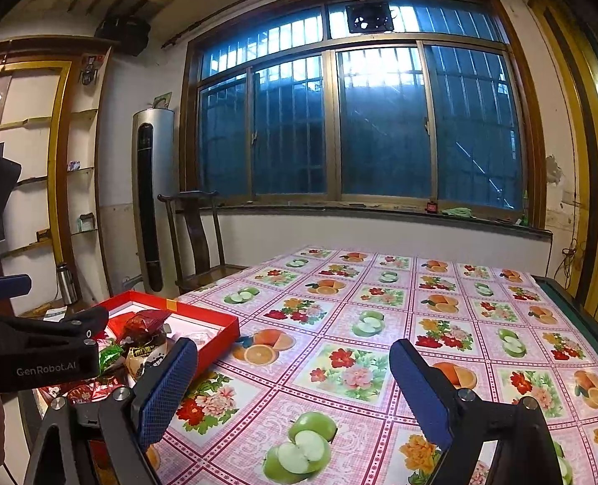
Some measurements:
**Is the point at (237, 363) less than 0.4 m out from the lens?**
yes

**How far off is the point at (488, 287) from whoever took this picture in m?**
Estimated at 0.50 m.

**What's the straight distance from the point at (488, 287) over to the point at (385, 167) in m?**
Just about 1.12 m.

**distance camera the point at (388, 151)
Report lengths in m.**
I'd say 1.44 m.

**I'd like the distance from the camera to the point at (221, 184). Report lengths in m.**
About 2.09 m.

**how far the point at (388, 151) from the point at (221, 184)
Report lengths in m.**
Looks like 1.37 m.

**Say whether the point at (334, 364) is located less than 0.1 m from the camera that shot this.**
no

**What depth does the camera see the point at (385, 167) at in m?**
Maybe 1.47 m.

